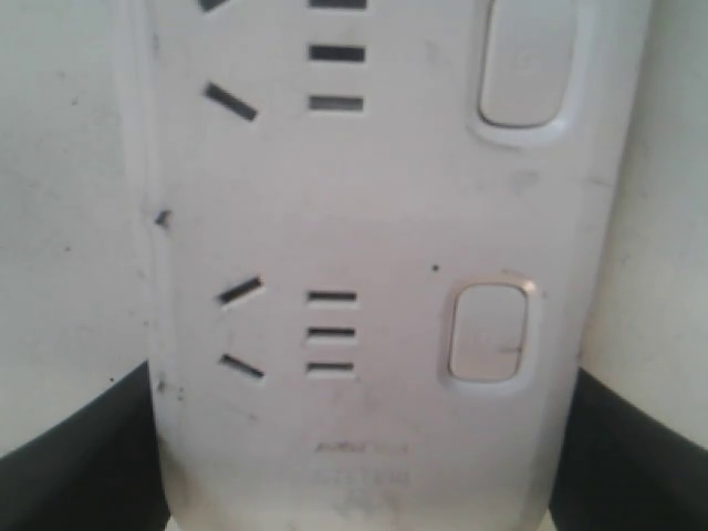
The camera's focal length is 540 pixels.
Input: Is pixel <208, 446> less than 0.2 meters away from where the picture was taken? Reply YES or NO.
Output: YES
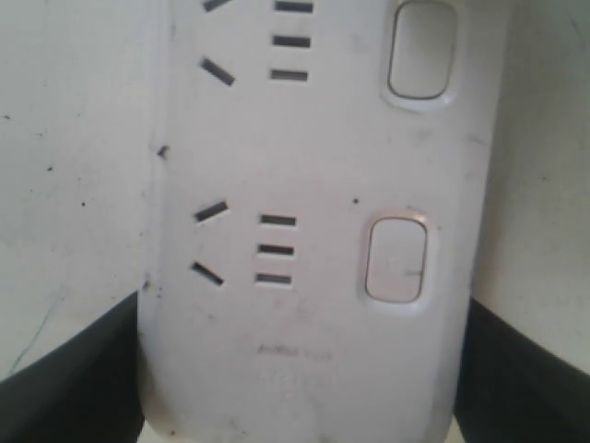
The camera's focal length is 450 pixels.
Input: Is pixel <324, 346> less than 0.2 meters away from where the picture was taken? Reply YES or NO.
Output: YES
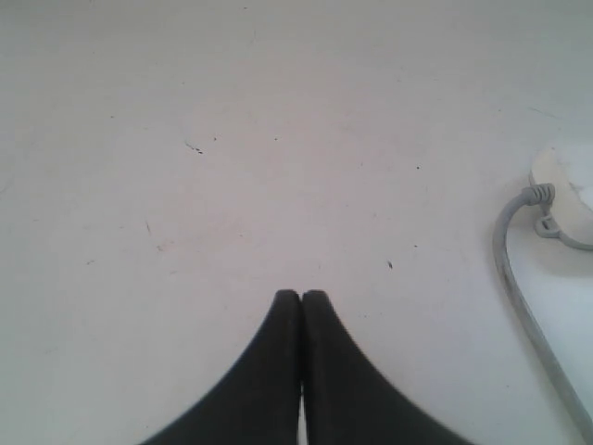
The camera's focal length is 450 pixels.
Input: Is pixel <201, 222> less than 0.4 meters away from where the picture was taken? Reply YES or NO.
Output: YES
